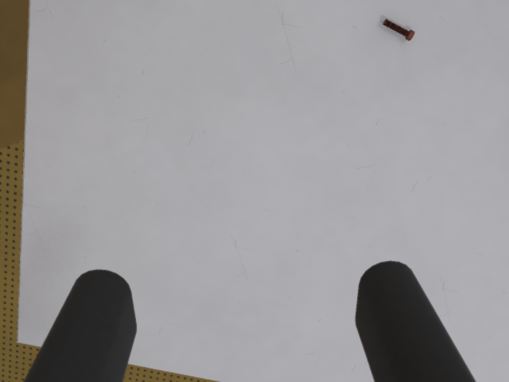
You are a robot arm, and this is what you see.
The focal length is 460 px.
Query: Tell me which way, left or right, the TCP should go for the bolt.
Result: right
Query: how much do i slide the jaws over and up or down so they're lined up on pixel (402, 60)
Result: right 4.1 in, then up 0.4 in
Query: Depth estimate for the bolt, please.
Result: 11.0 in
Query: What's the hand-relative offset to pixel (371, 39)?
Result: right 3.2 in, then up 0.9 in, then forward 8.7 in
